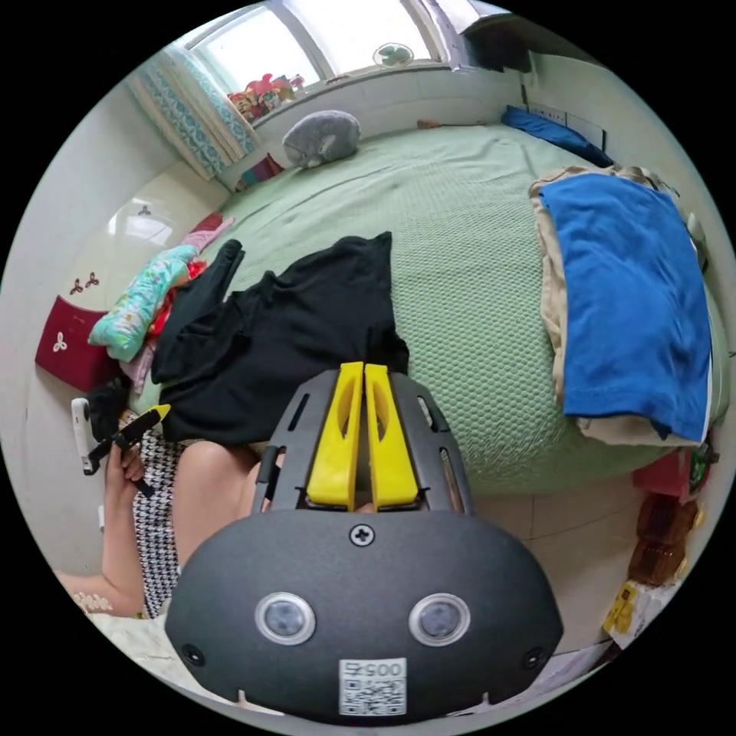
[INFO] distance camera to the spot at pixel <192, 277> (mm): 593
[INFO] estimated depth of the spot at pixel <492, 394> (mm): 174
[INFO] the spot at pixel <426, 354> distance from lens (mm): 208
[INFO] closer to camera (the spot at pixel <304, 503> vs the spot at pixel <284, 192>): spot at pixel <304, 503>
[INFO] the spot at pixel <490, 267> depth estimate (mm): 215
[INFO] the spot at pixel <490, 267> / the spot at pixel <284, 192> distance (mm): 899
